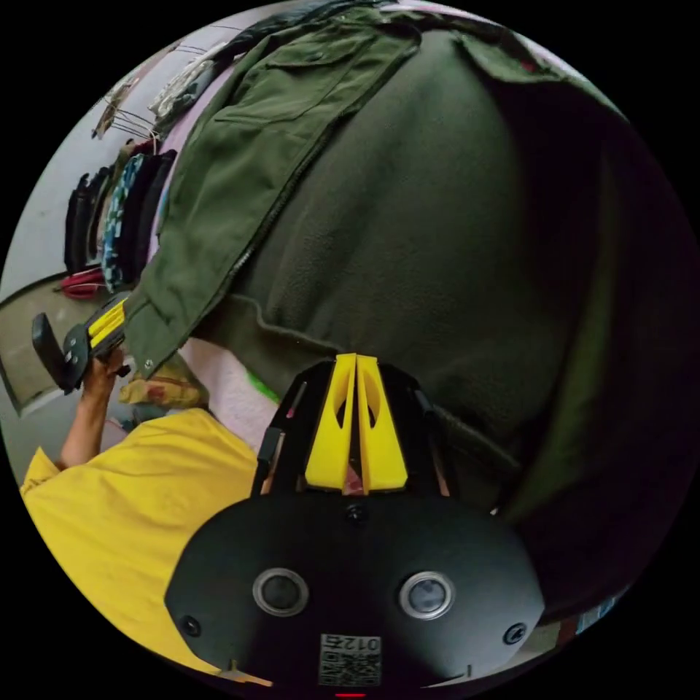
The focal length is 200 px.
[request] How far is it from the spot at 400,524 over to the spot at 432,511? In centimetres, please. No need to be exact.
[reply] 1
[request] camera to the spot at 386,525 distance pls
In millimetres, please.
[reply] 41
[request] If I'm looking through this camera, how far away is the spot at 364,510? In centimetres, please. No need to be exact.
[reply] 4
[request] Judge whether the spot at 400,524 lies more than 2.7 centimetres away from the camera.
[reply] Yes
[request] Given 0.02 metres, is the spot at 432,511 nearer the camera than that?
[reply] No
